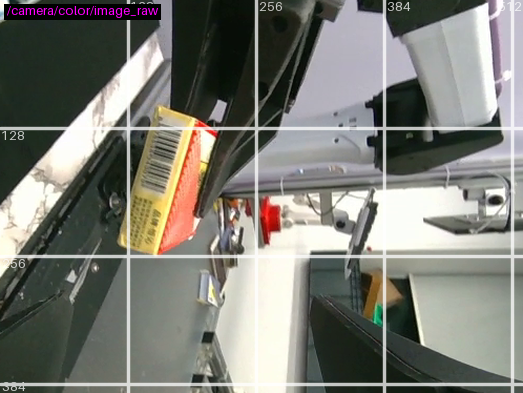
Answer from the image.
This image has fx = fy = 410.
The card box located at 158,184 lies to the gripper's left.
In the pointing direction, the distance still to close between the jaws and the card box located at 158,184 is 6.2 centimeters.
